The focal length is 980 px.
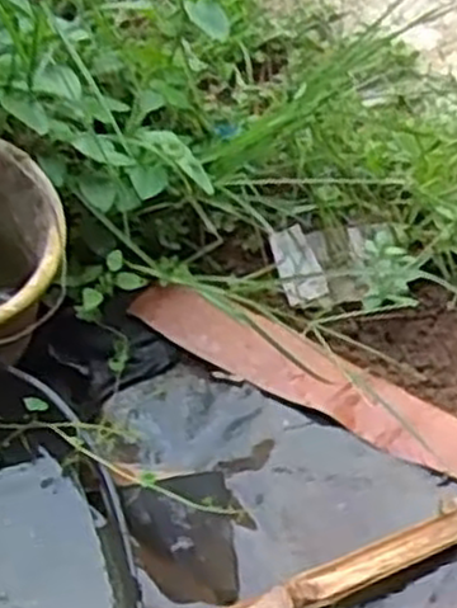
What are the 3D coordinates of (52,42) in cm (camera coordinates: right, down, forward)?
(-19.1, -28.0, 108.9)

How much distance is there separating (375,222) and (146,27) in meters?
0.483

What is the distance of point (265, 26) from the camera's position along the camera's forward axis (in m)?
1.438

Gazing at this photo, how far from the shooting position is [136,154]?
3.712 feet

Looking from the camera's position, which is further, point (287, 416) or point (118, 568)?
point (287, 416)

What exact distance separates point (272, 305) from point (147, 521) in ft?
1.030

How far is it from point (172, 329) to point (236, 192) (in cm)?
18.1

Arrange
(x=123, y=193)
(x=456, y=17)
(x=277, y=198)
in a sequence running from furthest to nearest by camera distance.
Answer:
(x=456, y=17) → (x=277, y=198) → (x=123, y=193)

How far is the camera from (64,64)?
1.100 metres

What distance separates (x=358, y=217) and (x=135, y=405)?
379mm

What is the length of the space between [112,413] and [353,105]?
1.760ft

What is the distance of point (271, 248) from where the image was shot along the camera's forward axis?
4.057 ft

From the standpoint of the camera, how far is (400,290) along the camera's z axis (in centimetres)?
119.3

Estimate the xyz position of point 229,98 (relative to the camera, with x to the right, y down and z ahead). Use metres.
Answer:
(0.000, -0.277, 1.371)

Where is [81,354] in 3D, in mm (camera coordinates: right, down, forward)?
(-167, 58, 1111)

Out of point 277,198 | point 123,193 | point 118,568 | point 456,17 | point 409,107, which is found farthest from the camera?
point 456,17

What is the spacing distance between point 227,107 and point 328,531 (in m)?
0.594

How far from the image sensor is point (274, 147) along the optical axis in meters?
1.225

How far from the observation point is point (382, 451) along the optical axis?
110.3 cm

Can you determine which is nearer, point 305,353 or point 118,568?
point 118,568

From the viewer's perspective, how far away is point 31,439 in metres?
1.011

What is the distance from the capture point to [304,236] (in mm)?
1236

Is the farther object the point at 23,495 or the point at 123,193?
the point at 123,193
